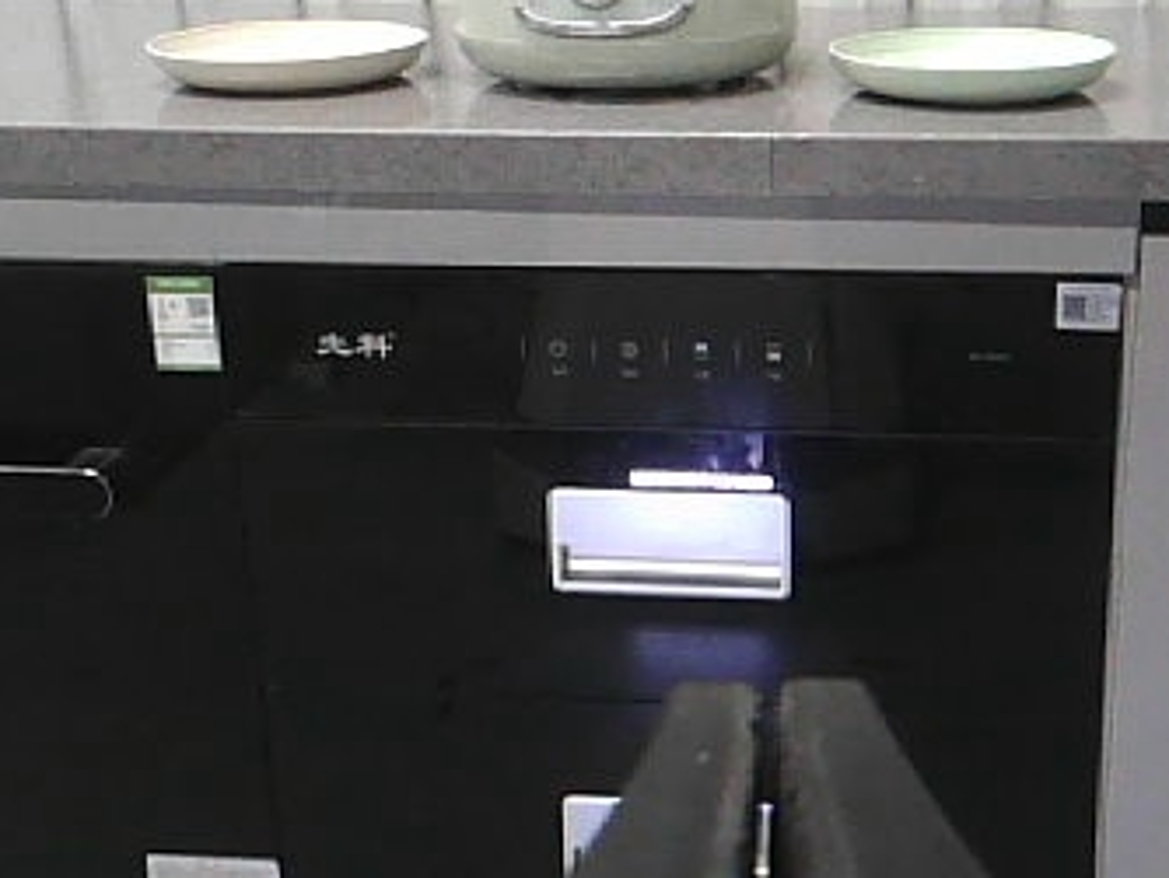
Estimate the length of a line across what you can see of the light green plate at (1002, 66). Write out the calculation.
True size ~ 17.6 cm
Opposite edges: (838, 66), (1107, 66)
Size in pixels = 1107 - 838 = 269 px
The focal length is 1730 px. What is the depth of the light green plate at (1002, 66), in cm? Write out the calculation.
Distance from the camera = focal length * true size / size in pixels = 1730 * 17.6 / 269 = 113.2 cm
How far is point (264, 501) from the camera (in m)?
1.181
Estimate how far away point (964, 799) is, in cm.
121.3
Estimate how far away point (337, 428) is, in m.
1.159
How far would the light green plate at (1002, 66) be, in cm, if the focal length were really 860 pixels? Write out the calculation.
Distance from the camera = focal length * true size / size in pixels = 860 * 17.6 / 269 = 56.3 cm
